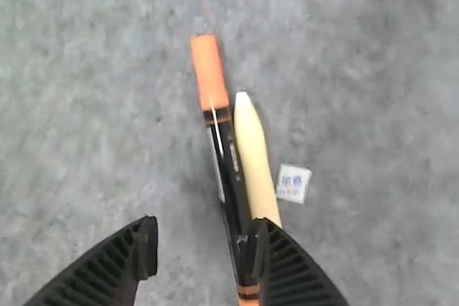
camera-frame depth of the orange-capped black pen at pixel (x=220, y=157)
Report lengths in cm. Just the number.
14.7
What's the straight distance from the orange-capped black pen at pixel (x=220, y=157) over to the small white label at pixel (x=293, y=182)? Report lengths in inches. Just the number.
1.4
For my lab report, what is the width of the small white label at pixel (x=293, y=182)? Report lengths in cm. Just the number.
1.3
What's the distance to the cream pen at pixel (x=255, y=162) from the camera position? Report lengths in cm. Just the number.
14.7
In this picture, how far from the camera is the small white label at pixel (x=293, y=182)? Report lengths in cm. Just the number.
15.9
